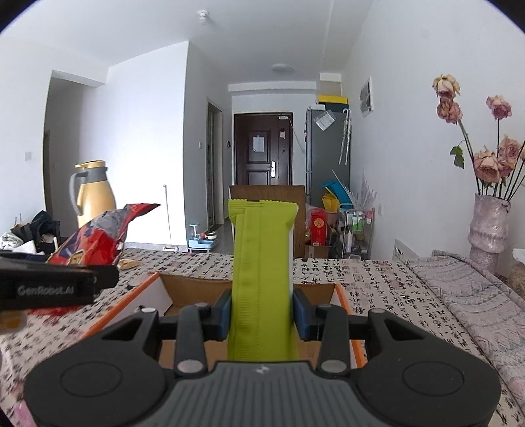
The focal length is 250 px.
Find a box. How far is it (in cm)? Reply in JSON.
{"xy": [194, 289], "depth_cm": 42.2}
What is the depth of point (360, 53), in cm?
187.4
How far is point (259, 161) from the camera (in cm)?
464.3
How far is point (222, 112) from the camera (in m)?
3.84
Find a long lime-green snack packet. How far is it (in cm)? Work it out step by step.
Pixel: (262, 273)
Edge pixels: (232, 280), (292, 280)
Size in pixels = 292 − 232 = 60 px
Real size ≈ 3.1 cm
Depth = focal length × real size / size in pixels = 250 × 3.1 / 60 = 12.9 cm
